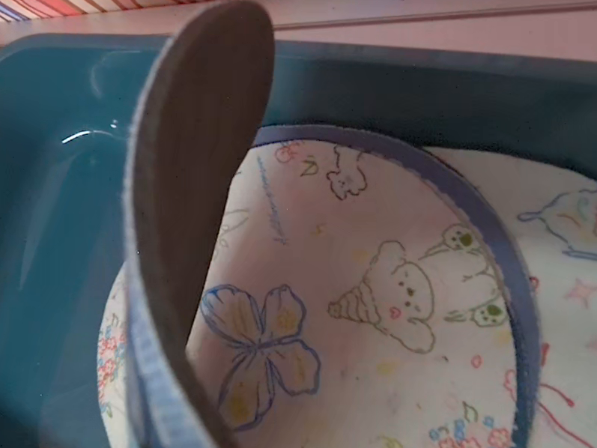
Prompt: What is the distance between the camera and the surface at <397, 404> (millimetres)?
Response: The camera is 199 mm from the surface at <397, 404>.

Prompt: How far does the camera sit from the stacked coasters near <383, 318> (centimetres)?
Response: That's 20.6 cm.

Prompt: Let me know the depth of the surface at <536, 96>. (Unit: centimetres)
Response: The surface at <536, 96> sits about 18.3 cm away.

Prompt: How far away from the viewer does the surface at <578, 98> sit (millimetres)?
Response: The surface at <578, 98> sits about 178 mm away.

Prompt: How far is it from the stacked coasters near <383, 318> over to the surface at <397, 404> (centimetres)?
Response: Approximately 2.9 cm.

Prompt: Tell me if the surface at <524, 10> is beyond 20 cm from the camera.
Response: yes

